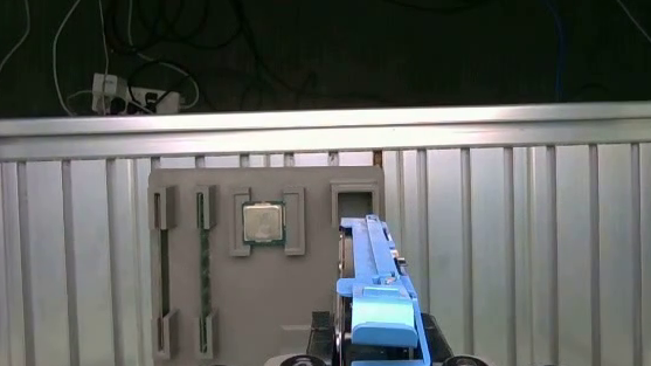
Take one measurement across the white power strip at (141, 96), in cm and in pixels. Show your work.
Physical size ~ 22.1 cm
Edges: (93, 93), (181, 100)
Apparent size = sqrt((181 - 93)**2 + (100 - 93)**2) = 88 px
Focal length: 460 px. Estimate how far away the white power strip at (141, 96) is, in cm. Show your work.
Depth = focal length * physical size / apparent size = 460 * 22.1 / 88 = 115.5 cm
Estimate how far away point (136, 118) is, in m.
0.411
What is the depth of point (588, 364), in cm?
42.9
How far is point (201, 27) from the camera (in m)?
1.232
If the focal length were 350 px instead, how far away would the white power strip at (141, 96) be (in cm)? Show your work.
Depth = focal length * physical size / apparent size = 350 * 22.1 / 88 = 87.9 cm
